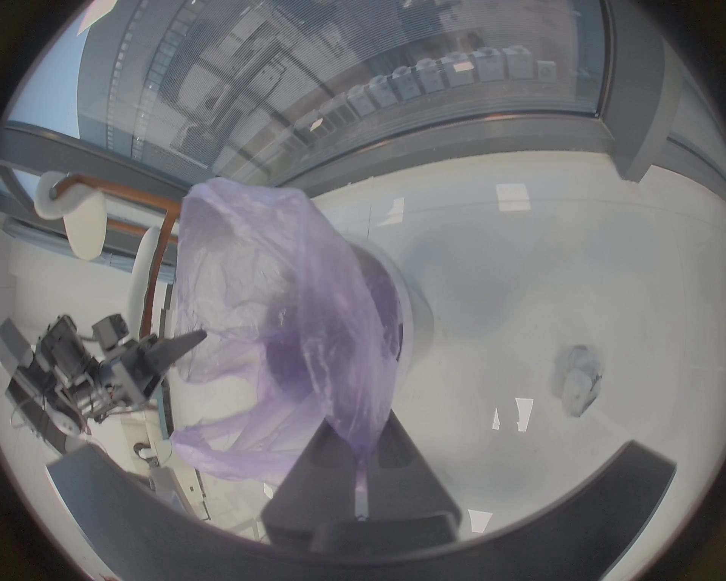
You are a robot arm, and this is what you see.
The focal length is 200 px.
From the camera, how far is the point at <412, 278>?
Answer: about 40.5 centimetres
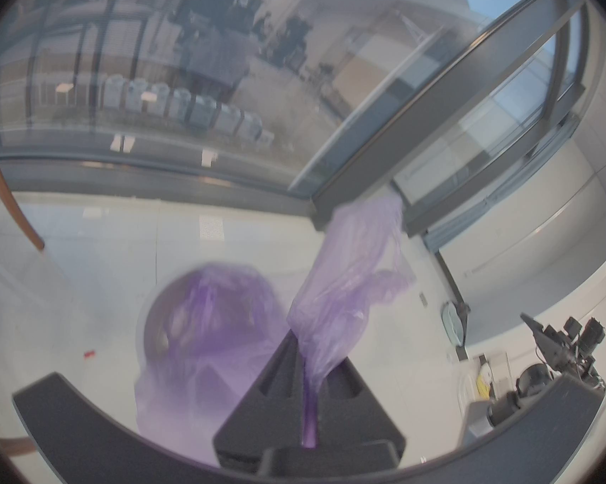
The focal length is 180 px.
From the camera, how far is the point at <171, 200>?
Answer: about 47.7 centimetres
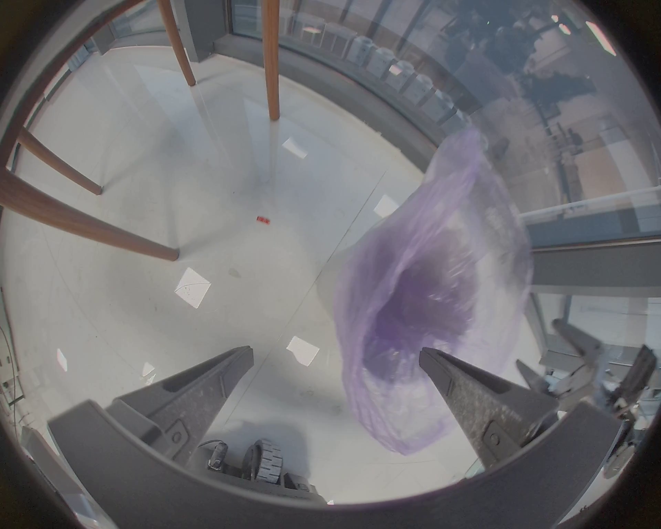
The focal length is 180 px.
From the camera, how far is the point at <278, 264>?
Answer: about 38.4 centimetres
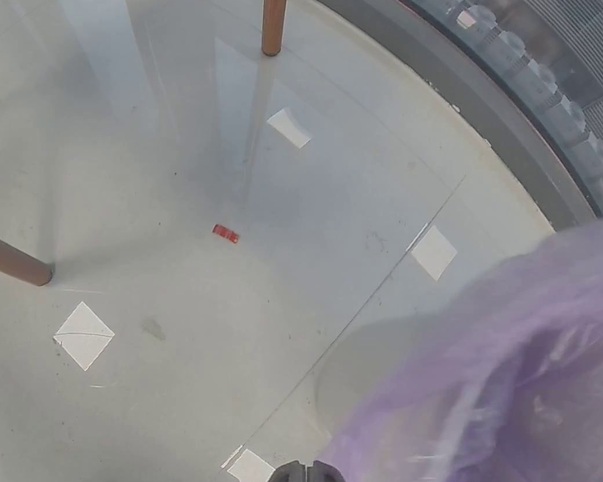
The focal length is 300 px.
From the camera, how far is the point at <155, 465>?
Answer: about 25.0 centimetres
